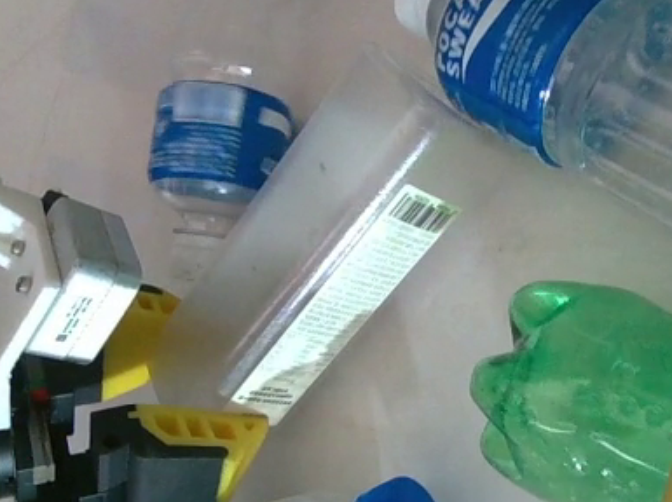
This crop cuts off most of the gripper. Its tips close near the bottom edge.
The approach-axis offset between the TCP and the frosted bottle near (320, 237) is 0.141 meters.
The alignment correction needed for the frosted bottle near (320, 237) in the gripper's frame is 0.001 meters left and 0.033 meters down.
